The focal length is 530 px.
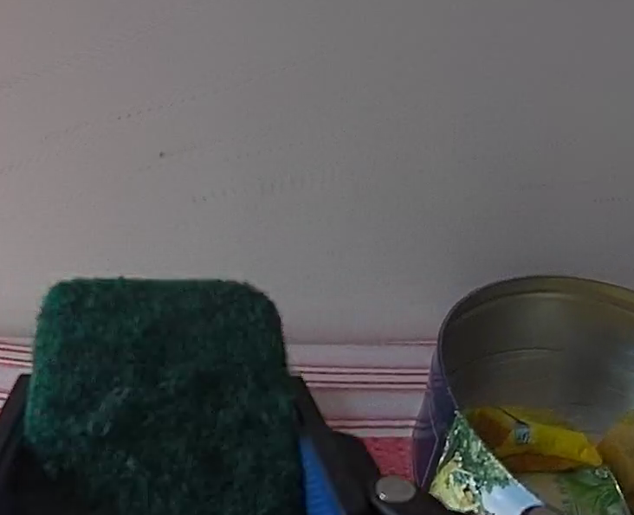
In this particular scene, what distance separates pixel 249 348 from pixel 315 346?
0.956 feet

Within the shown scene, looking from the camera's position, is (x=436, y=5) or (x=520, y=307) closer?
(x=436, y=5)

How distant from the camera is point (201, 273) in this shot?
0.369 metres

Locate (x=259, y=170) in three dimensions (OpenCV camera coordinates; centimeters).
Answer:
(-3.7, -5.8, 34.8)

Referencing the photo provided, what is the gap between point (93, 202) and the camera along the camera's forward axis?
0.336 m

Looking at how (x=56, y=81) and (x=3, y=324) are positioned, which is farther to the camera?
(x=3, y=324)

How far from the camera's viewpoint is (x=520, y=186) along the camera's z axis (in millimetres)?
387

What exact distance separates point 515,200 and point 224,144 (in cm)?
22.4

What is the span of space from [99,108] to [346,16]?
173 mm

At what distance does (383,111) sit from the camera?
0.347m

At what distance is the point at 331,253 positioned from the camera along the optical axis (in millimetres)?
380

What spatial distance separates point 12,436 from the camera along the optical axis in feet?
0.270

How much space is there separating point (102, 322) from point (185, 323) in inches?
0.68

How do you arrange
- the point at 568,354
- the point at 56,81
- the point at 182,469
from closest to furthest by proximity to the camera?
the point at 182,469 → the point at 56,81 → the point at 568,354

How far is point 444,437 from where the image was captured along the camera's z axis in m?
0.240

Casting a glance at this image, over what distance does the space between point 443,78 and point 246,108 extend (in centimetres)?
13.8

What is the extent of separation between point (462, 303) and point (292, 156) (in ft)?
0.480

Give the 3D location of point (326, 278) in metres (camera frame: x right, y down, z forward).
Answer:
(0.007, 0.015, 0.387)

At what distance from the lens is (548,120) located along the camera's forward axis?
371 mm

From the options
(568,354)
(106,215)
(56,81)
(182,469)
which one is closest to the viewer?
(182,469)

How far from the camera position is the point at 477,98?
1.162ft

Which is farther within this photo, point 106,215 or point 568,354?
point 568,354

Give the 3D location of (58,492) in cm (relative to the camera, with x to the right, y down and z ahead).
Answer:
(-4.3, 4.3, 7.9)
